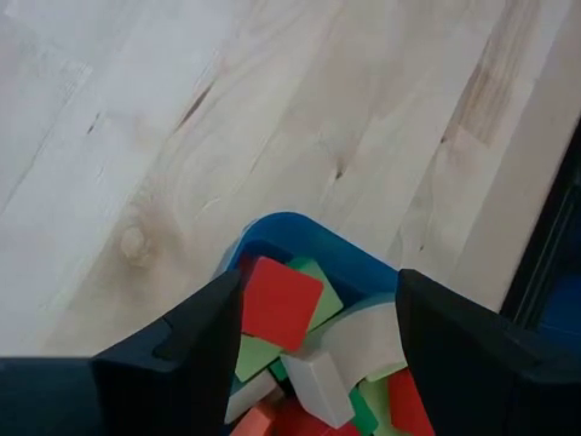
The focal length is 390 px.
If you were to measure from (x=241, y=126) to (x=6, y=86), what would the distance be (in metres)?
0.114

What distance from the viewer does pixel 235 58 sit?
0.213 m

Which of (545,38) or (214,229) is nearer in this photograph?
(214,229)

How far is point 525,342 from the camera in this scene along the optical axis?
6.7 cm

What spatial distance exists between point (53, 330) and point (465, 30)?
298 mm

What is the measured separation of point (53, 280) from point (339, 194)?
15.6 centimetres

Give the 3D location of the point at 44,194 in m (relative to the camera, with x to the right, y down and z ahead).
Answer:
(-0.119, -0.011, 0.183)

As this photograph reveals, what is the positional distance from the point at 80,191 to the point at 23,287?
5.2cm

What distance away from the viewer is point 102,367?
3.6 centimetres

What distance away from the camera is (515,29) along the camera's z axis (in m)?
0.273

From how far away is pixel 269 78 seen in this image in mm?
219

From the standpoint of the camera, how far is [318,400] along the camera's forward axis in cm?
16.2

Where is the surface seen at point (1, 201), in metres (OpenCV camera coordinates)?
(-0.137, -0.008, 0.177)

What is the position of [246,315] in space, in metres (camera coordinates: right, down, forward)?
(-0.017, 0.037, 0.147)

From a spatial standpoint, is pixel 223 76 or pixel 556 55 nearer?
pixel 223 76

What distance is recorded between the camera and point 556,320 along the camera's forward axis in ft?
1.924

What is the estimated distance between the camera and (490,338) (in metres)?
0.068

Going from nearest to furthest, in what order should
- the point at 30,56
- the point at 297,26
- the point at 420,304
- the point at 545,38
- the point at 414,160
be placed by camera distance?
the point at 420,304 < the point at 30,56 < the point at 297,26 < the point at 414,160 < the point at 545,38

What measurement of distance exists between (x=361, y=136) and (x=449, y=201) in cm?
7.2

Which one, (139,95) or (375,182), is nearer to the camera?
(139,95)

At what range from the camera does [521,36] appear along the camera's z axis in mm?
274

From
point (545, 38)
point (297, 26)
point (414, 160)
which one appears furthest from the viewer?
point (545, 38)

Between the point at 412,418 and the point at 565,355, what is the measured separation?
0.515 ft
